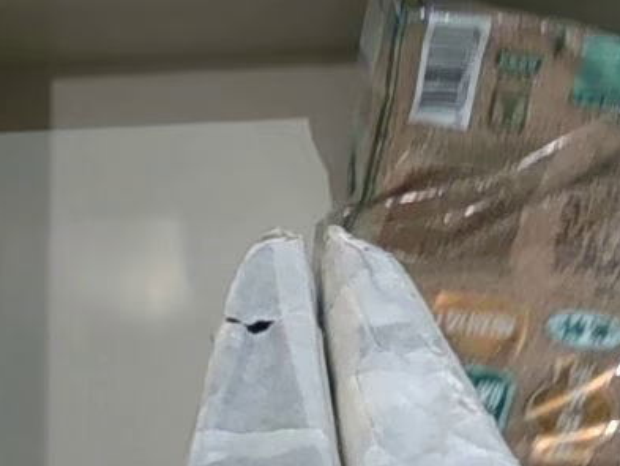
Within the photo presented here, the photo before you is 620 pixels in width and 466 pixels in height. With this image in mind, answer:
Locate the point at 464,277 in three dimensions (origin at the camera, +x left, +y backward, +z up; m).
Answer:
(-0.075, -0.516, -0.023)

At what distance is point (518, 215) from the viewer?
0.527 m

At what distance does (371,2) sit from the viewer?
51.5 centimetres

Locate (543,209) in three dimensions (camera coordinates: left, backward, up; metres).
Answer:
(-0.115, -0.526, 0.011)

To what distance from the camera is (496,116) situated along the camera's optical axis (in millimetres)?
520

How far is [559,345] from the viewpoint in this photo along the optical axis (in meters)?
0.491

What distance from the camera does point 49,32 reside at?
0.547 meters

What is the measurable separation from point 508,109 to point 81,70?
0.237 meters

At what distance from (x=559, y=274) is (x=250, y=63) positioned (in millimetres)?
207

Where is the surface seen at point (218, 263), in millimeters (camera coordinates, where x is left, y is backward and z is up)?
(50, -553, -17)

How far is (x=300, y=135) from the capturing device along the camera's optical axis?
1.901 ft

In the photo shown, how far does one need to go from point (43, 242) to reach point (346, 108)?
0.183 m

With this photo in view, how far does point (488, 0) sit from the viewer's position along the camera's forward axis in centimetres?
52.6

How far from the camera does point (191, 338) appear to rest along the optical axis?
1.765 feet

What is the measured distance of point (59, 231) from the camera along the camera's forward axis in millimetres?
558
